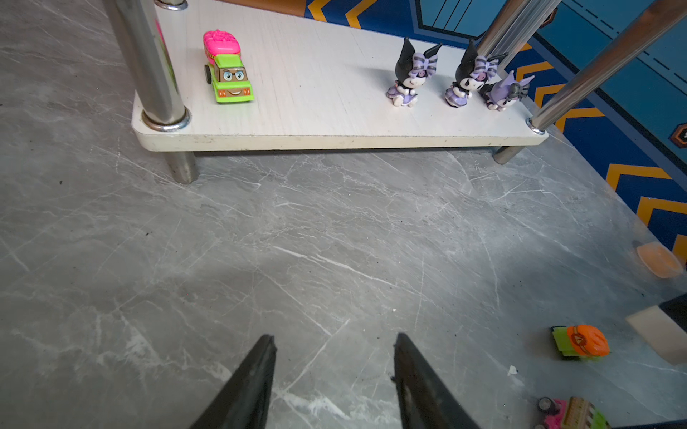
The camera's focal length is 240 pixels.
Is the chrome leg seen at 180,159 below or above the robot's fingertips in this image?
Above.
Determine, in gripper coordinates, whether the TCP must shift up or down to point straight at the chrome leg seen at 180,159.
Up.
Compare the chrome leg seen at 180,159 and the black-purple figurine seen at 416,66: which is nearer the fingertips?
The chrome leg.
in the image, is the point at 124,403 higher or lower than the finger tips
Lower.
